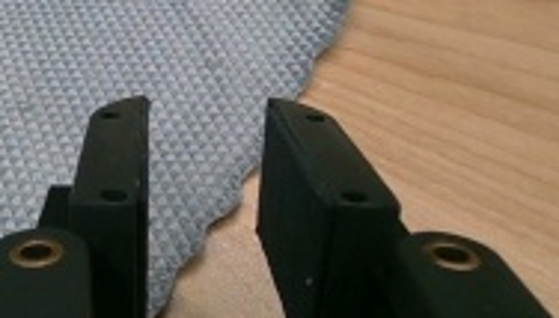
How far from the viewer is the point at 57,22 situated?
169 millimetres

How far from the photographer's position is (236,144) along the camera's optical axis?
15.3 cm

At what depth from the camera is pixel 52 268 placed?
0.066 metres

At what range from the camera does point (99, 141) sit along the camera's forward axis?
0.288 feet

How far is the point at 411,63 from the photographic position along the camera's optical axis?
6.84 inches

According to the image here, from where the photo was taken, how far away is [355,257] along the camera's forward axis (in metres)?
0.080

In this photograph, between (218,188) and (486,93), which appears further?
(486,93)

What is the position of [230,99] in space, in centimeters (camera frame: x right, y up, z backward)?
(-1.3, 1.5, -16.1)

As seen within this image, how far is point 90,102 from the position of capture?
156 mm

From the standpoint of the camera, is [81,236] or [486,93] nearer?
[81,236]

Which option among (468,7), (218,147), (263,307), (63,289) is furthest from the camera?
(468,7)

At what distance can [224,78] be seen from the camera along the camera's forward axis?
0.164 meters

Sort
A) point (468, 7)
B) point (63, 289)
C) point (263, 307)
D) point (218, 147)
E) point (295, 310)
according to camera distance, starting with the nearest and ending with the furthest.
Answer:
point (63, 289) → point (295, 310) → point (263, 307) → point (218, 147) → point (468, 7)

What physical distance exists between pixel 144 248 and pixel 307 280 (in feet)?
0.069

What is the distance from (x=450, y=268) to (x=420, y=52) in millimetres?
111

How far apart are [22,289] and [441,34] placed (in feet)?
0.472

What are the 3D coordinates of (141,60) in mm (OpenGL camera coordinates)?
(-36, 26, -165)

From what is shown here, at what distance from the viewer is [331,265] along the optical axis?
0.079 metres

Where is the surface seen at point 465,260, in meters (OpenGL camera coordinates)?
(0.020, -0.011, -0.078)

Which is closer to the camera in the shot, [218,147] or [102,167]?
[102,167]

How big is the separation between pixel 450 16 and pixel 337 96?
0.144 feet

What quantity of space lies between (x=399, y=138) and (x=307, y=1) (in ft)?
0.158
